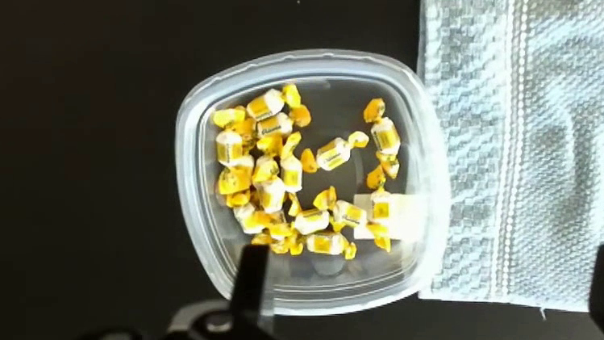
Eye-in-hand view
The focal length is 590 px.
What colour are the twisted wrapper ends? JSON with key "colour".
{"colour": "yellow-orange"}
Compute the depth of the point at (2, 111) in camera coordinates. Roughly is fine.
45 centimetres
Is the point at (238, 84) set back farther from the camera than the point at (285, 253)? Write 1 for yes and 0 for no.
0
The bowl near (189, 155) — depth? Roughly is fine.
39 centimetres
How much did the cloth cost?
I can't tell the cloth's price from a photo.
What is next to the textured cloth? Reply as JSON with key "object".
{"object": "clear plastic container"}
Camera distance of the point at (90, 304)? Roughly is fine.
48 centimetres
